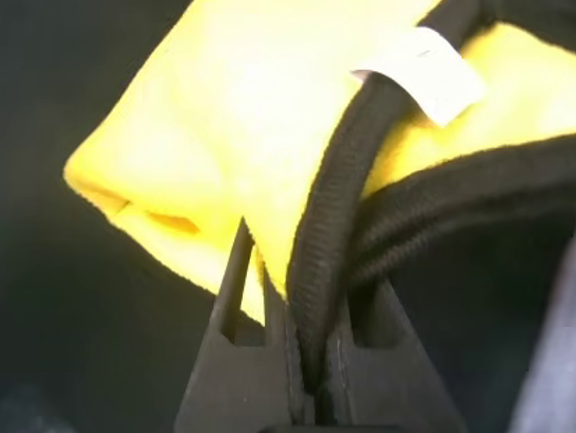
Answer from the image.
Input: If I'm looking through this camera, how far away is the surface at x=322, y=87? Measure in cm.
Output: 10.6
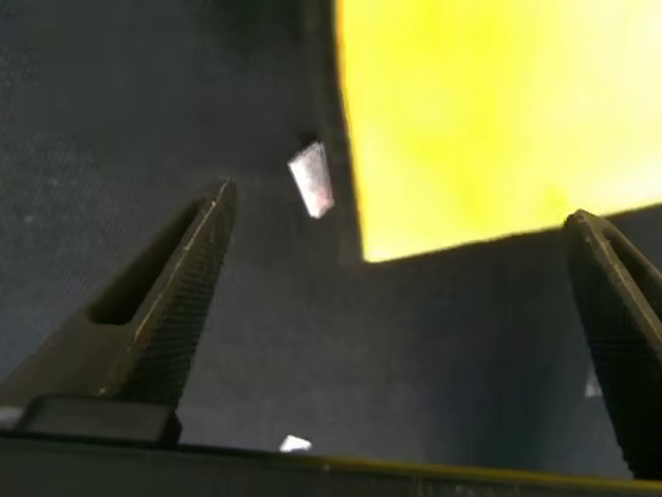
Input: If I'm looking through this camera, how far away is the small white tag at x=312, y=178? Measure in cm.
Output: 16.8
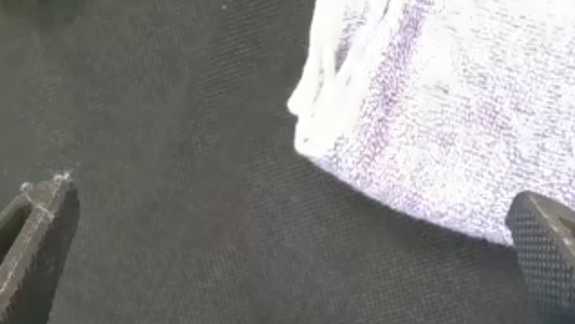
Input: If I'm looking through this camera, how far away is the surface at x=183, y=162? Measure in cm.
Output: 23.0
